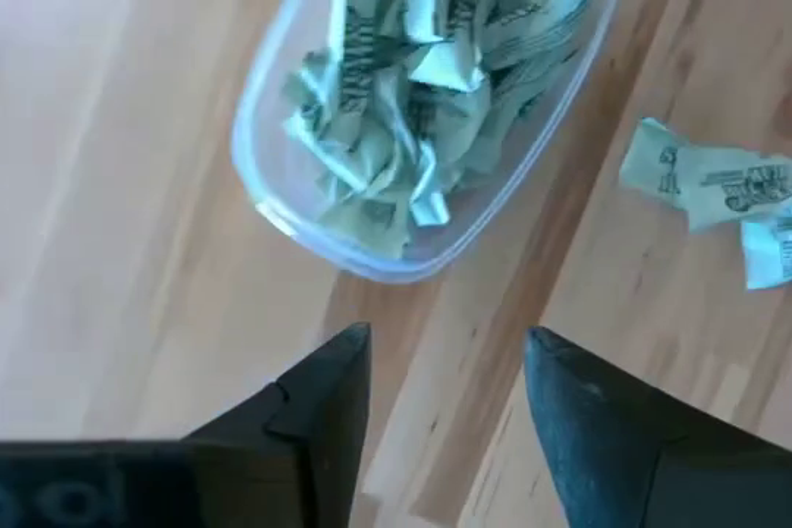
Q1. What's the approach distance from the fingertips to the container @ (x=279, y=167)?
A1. 112 millimetres along the approach axis.

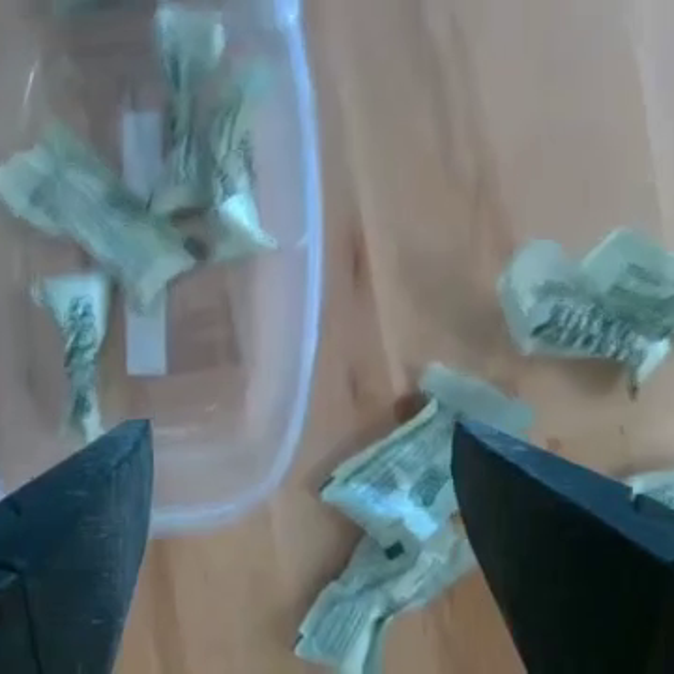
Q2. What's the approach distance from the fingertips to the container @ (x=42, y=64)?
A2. 107 millimetres along the approach axis.

